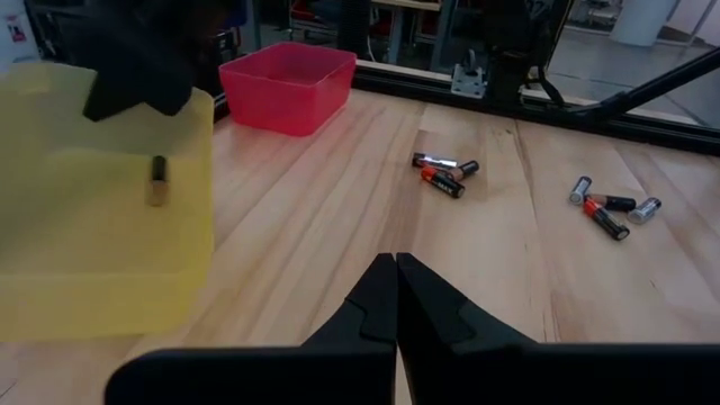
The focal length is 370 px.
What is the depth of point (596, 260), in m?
0.314
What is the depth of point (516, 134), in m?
0.524
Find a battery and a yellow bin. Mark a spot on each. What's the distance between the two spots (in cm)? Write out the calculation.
Battery: pixel (601, 215), depth ≈ 35.6 cm
Yellow bin: pixel (106, 254), depth ≈ 26.1 cm
Offset in the image plane ≈ 42.1 cm
Depth offset = 35.6 - 26.1 = 9.5 cm
Straight-line distance = √(offset in the image plane² + depth offset²) = √(42.1² + 9.5²) = 43.2 cm
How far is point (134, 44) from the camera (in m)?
0.193
